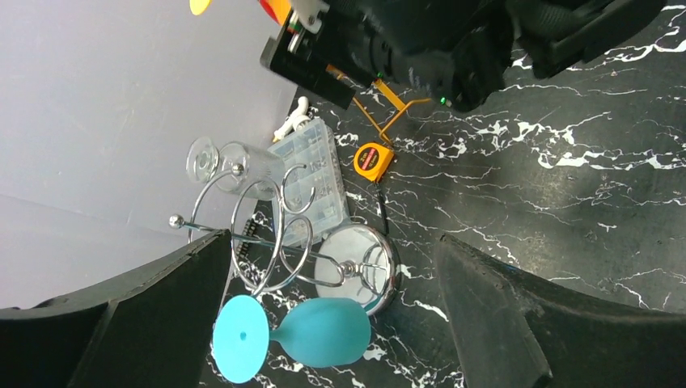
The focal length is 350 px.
Input: Which is closer to the camera if you compare the spot at pixel (129, 111) and the spot at pixel (430, 357)?
Output: The spot at pixel (430, 357)
Input: Which is closer to the camera if you compare the spot at pixel (462, 73) and the spot at pixel (402, 172)?
Output: The spot at pixel (462, 73)
Input: Which is closer to the camera if you compare the spot at pixel (536, 81) and the spot at pixel (331, 326)?
Output: The spot at pixel (331, 326)
Input: depth from camera for the spot at pixel (548, 70)
Output: 19.2 cm
Input: distance from the spot at pixel (402, 172) to the spot at pixel (129, 111)?
Output: 42.7 cm
